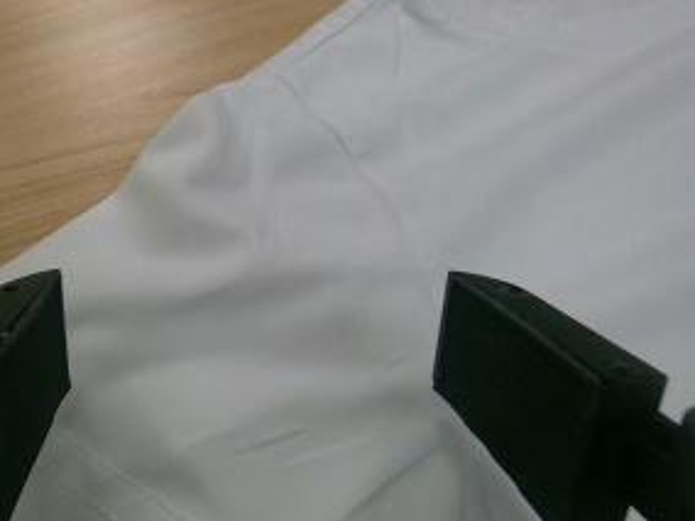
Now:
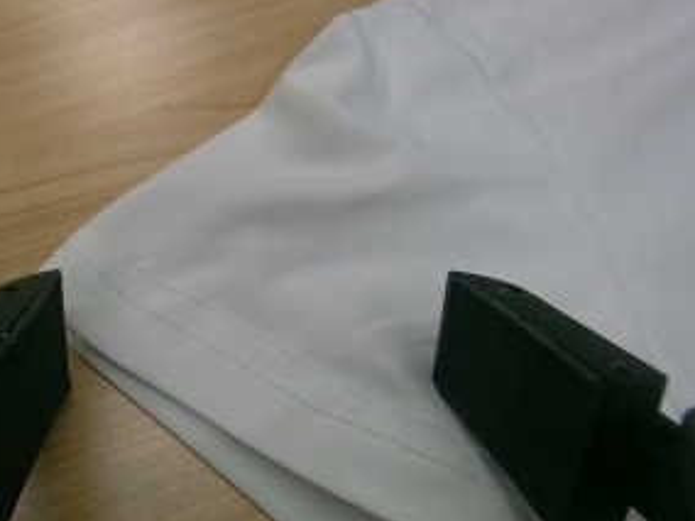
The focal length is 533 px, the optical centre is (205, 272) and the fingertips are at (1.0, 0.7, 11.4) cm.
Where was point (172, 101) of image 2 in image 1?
[154, 89]
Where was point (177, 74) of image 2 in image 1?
[158, 66]
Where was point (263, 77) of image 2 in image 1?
[234, 69]
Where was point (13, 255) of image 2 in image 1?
[12, 223]
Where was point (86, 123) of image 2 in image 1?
[77, 109]
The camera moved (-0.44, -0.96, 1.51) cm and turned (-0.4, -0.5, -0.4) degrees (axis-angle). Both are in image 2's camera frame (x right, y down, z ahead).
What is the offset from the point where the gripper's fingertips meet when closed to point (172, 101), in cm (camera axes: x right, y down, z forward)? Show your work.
In image 1: (154, 89)
Lens distortion: small
With the camera's turn undone = (154, 89) rotated by (0.4, 0.5, 0.4) degrees = (160, 85)
Disparity in y = 85 - 101 = -16 px
Pixels from centre = 85 - 272 = -187 px
Depth = (focal length × move down - pixels from centre × move ahead) / disparity = (533 × (-0.96) - (-187) × 1.51) / (-16) = (-511.68 - (-282.37)) / (-16) = -229.31 / (-16) = 14.3 cm
Right of the camera = (x - centre x) × depth / focal length = (172 - 205) × 14.3 / 533 = -0.9 cm
Down from the camera = (y - centre y) × depth / focal length = (101 - 272) × 14.3 / 533 = -4.6 cm
From the fingertips = (right, down, depth) - fingertips = (-0.9, -4.6, 14.3) - (1.0, 0.7, 11.4) = (-1.9, -5.3, 2.9) cm
Between the fingers? no
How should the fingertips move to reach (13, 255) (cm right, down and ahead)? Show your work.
In image 1: (12, 223)
Lens distortion: small
With the camera's turn undone = (12, 223) rotated by (0.4, 0.5, 0.4) degrees = (17, 218)
Disparity in y = 218 - 255 = -37 px
Pixels from centre = 218 - 272 = -54 px
Depth = (focal length × move down - pixels from centre × move ahead) / disparity = (533 × (-0.96) - (-54) × 1.51) / (-37) = (-511.68 - (-81.54)) / (-37) = -430.14 / (-37) = 11.6 cm
Right of the camera = (x - centre x) × depth / focal length = (13 - 205) × 11.6 / 533 = -4.2 cm
Down from the camera = (y - centre y) × depth / focal length = (255 - 272) × 11.6 / 533 = -0.4 cm
From the fingertips = (right, down, depth) - fingertips = (-4.2, -0.4, 11.6) - (1.0, 0.7, 11.4) = (-5.2, -1.1, 0.2) cm
Between the fingers? no
